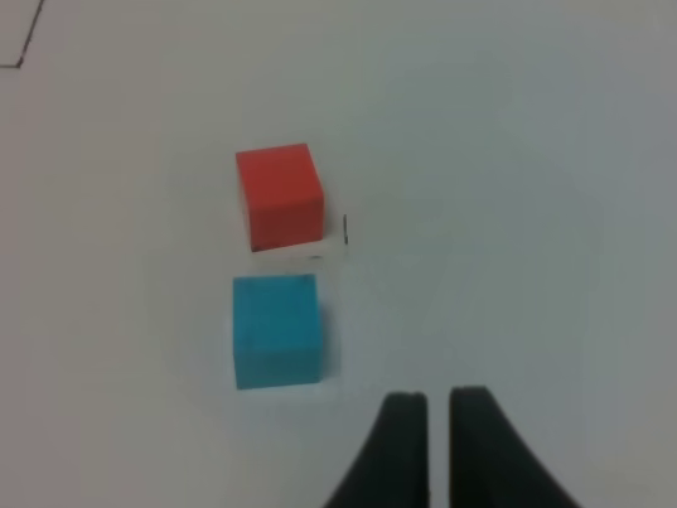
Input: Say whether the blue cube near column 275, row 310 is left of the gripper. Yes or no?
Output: yes
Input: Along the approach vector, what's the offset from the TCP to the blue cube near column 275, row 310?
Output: about 224 mm
